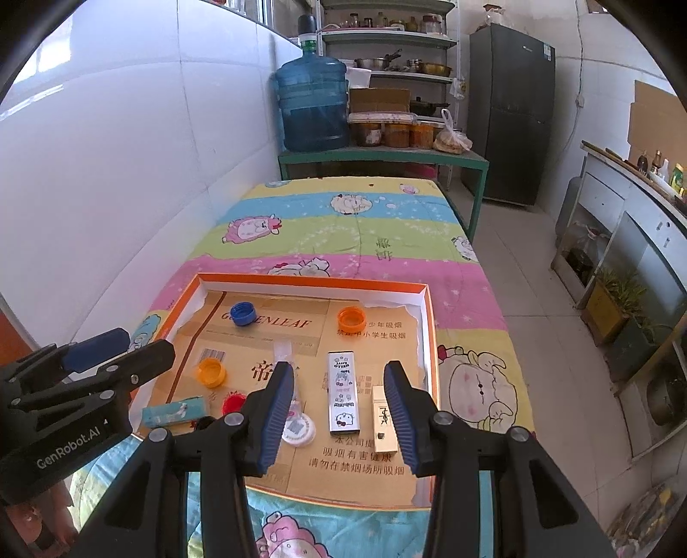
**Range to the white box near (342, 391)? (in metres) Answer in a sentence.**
Along the camera's viewing axis, the white box near (342, 391) is 0.223 m out.

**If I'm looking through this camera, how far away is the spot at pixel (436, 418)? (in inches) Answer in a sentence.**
Seen from the camera, the spot at pixel (436, 418) lies at a depth of 3.0 in.

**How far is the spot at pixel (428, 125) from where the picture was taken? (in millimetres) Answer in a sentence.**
The spot at pixel (428, 125) appears at a camera distance of 834 mm.

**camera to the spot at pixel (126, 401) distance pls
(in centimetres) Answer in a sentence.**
The spot at pixel (126, 401) is at a depth of 8.2 cm.

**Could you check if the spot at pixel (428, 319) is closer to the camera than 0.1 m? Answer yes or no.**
No

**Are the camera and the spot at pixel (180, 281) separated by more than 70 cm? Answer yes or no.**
No

